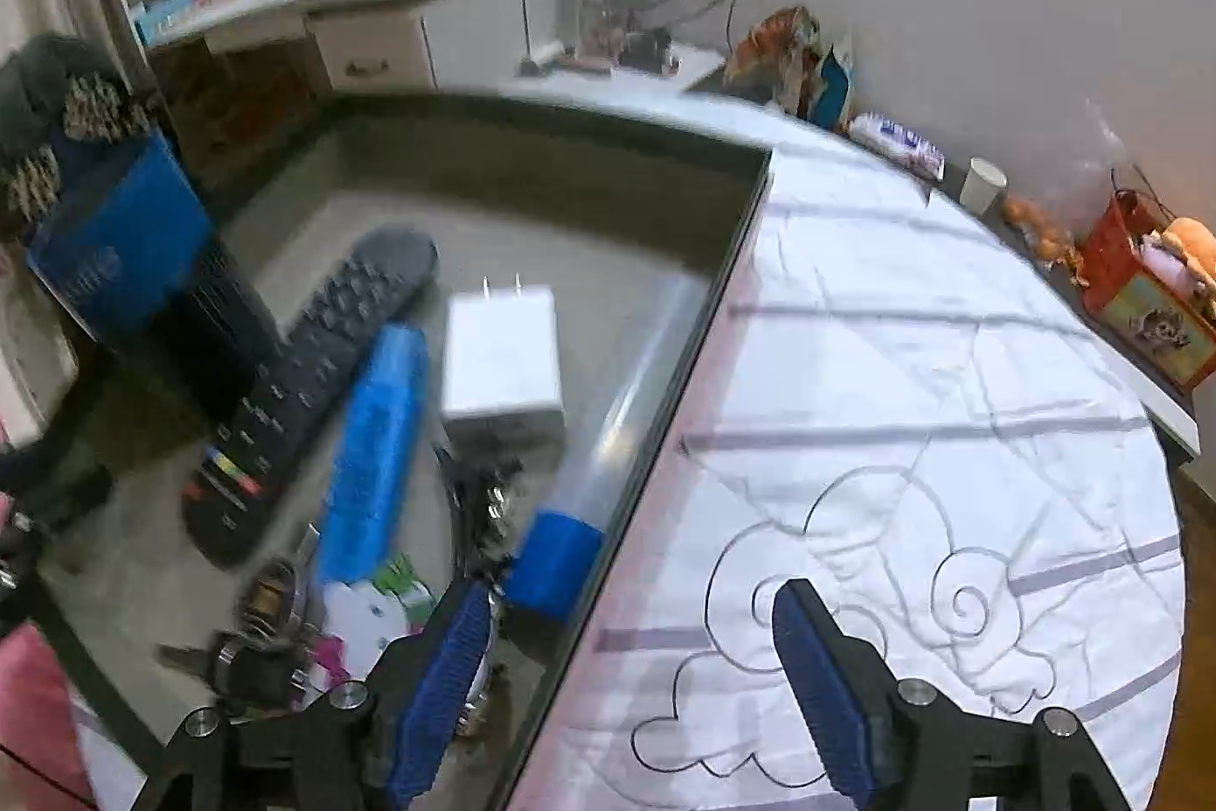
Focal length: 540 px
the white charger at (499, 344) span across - 31 millimeters.
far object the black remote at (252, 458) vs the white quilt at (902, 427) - The white quilt.
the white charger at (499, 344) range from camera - 145 millimeters.
